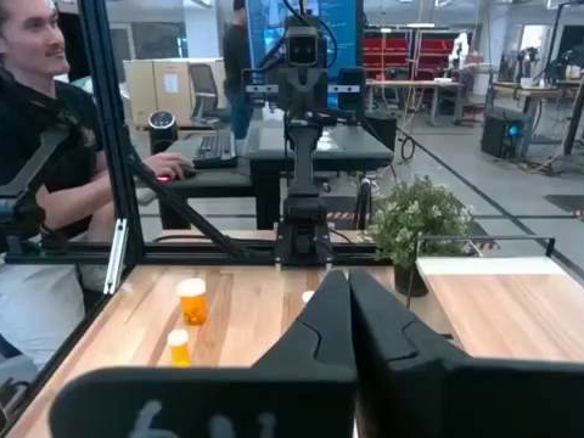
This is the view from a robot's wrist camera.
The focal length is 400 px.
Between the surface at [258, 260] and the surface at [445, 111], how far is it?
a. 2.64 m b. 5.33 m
b

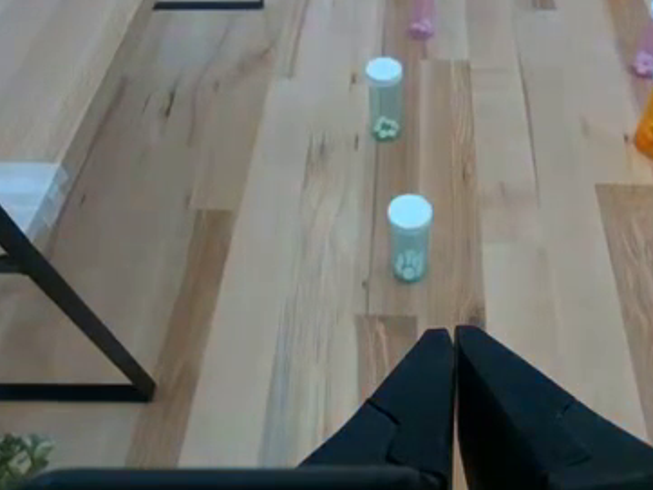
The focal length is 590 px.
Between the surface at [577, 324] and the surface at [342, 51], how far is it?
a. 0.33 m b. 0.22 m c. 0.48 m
a

